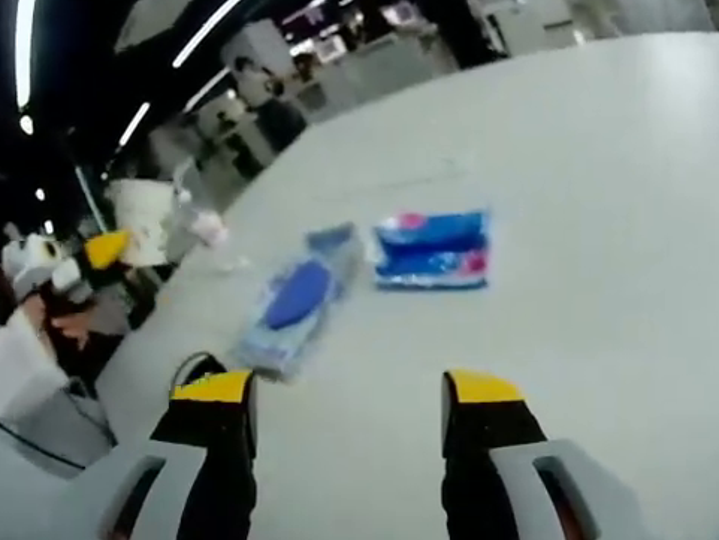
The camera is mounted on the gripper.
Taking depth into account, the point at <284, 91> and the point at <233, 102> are 4 feet apart.
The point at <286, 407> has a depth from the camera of 1 foot.
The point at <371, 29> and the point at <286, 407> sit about 10 feet from each other.
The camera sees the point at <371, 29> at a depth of 7 feet.
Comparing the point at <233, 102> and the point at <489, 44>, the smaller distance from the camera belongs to the point at <489, 44>.
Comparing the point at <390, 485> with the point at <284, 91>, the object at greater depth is the point at <284, 91>.
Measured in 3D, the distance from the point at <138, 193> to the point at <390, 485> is 1 foot.
